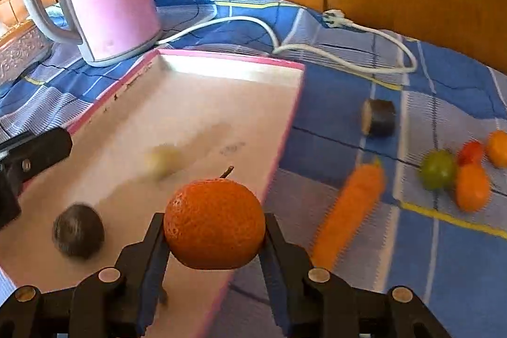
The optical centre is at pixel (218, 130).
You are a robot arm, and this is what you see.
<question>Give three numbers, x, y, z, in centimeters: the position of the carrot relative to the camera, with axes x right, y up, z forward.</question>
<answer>9.9, -3.4, 17.2</answer>
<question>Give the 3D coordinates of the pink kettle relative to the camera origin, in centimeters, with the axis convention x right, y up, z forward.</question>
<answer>-14.7, 19.0, 36.2</answer>
